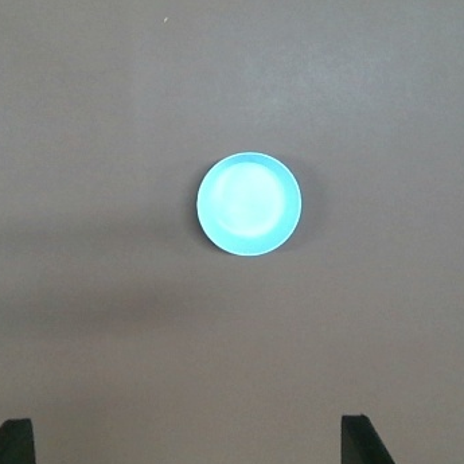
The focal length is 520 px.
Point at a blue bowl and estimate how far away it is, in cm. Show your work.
Location: (249, 205)
Edge pixels: (195, 204), (301, 204)
Size in the image = 301 - 195 = 106 px
Real size ≈ 12.5 cm
Depth = focal length × real size / size in the image = 520 × 12.5 / 106 = 61.3 cm
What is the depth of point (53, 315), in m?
0.657
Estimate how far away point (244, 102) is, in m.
0.612
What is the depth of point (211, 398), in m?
0.684
